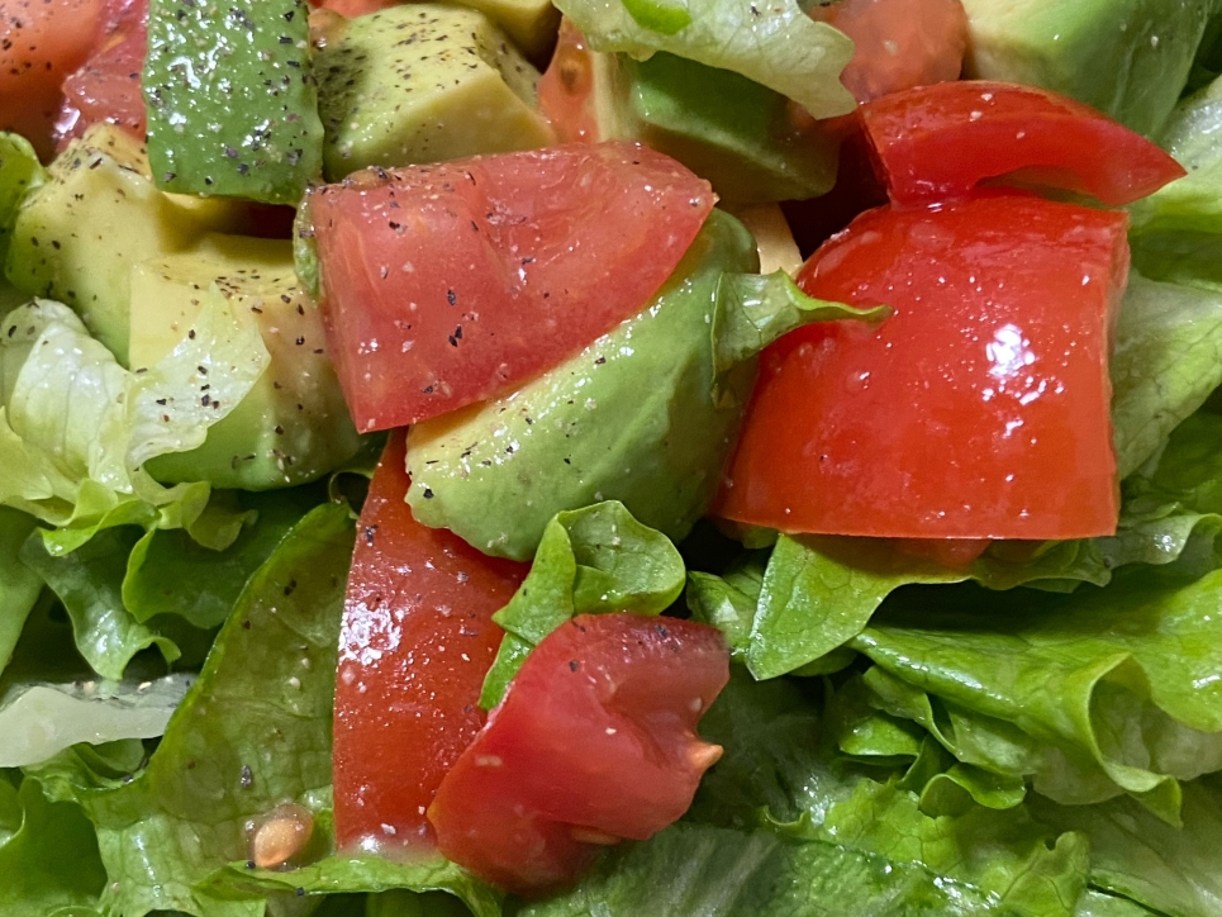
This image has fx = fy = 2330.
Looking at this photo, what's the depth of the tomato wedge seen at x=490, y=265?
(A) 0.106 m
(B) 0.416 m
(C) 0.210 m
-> (C) 0.210 m
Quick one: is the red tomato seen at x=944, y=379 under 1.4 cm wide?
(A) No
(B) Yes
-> (A) No
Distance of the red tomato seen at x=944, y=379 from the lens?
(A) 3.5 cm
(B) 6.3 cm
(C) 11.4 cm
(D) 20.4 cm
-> (D) 20.4 cm
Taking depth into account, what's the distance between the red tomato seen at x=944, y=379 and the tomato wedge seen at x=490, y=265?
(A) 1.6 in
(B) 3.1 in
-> (A) 1.6 in
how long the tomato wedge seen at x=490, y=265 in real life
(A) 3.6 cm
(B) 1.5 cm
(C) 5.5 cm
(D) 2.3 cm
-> (A) 3.6 cm
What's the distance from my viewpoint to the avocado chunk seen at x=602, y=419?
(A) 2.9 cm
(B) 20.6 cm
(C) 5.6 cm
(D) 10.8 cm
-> (B) 20.6 cm
